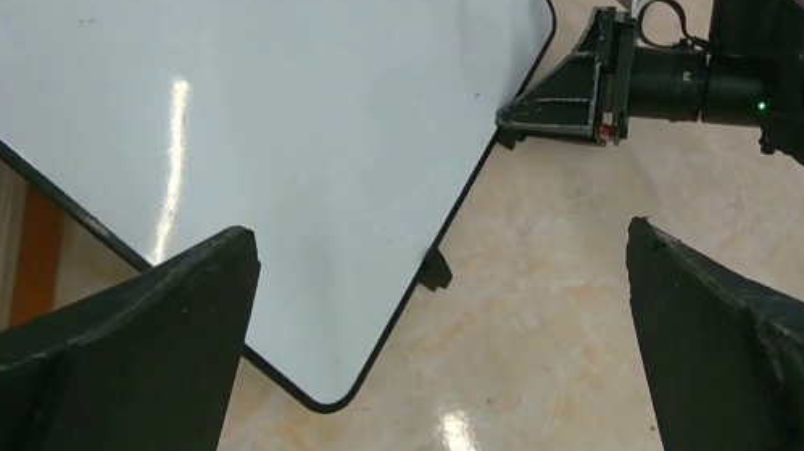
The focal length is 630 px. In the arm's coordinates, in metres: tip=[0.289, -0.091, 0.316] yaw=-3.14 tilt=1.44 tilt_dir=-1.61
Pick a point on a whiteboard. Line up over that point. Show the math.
Whiteboard: pixel (276, 36)
Where the gripper would land: (281, 434)
Offset right in the picture ≈ -0.047 m
Offset up in the picture ≈ 0.206 m
Picture right, in the arm's axes = (cos(yaw), sin(yaw)) = (cos(-3.14), sin(-3.14)) = (-1.000, -0.002)
Picture up, in the arm's axes = (-sin(yaw), cos(yaw)) = (0.002, -1.000)
Move = offset right × picture right + offset up × picture up = -0.047 × (-1.000, -0.002) + 0.206 × (0.002, -1.000) = (0.047, -0.206) m
New position = tip + move = (0.289, -0.091) + (0.047, -0.206) = (0.336, -0.297) m
Length of the move = √(0.047² + (-0.206)²) = 0.211 m
Lined up to begin with (within 0.02 m)? 0.211 ≥ 0.02, so no
